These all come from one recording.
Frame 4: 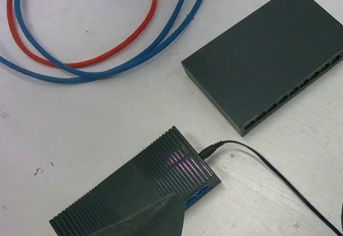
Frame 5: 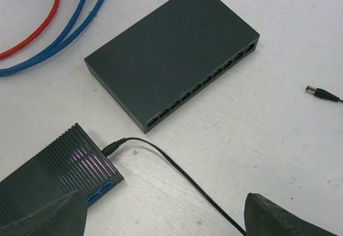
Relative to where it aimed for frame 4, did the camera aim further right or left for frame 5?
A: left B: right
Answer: B
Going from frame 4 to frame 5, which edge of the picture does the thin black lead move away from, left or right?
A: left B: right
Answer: B
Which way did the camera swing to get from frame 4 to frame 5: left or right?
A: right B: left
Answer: A
